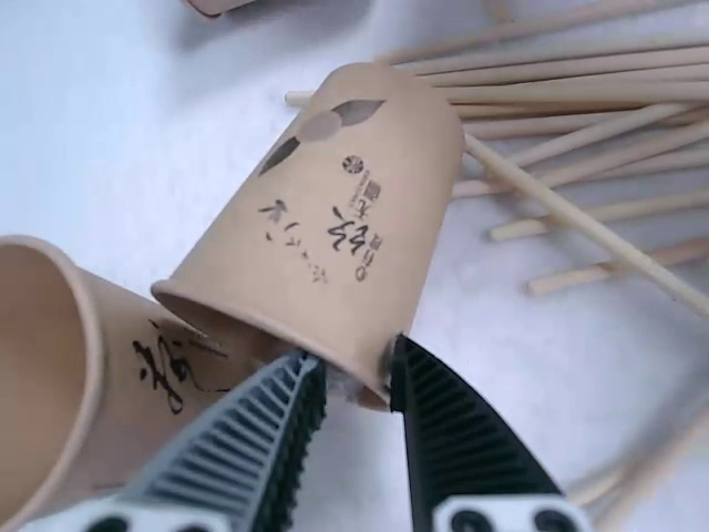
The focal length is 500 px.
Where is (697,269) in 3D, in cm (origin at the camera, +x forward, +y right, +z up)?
(14.2, 9.9, -0.3)

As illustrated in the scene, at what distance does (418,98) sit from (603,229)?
64 mm

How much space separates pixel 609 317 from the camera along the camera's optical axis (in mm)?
146

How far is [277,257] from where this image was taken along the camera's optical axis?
0.12 metres

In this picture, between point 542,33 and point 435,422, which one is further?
point 542,33

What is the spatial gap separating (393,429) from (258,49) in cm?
15.5

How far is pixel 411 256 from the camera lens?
134 mm

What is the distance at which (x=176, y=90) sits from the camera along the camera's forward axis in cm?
21.6

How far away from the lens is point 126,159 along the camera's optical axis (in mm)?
218

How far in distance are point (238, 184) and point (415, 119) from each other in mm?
85

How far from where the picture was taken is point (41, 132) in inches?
9.45

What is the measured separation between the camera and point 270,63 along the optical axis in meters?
0.20

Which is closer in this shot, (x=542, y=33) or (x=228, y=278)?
(x=228, y=278)

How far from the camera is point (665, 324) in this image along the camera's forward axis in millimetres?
141

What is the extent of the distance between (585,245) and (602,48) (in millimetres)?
64

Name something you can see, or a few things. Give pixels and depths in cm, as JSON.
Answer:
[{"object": "paper cup", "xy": [356, 221], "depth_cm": 12.5}]

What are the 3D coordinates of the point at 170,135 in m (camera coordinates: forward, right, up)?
(0.213, -0.073, 0.052)

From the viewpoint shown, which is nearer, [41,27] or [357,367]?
[357,367]
